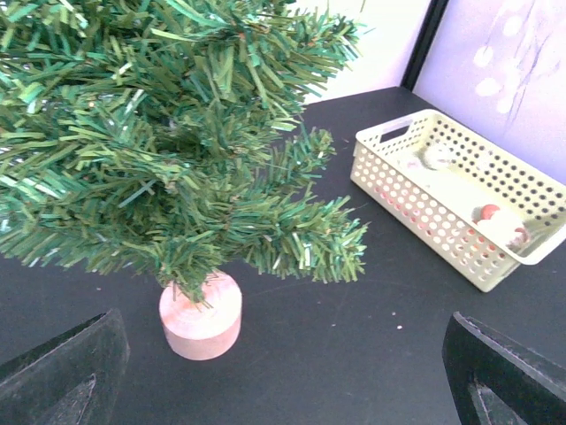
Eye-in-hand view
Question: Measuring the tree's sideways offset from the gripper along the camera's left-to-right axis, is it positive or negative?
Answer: Negative.

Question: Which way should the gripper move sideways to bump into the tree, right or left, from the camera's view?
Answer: Left.

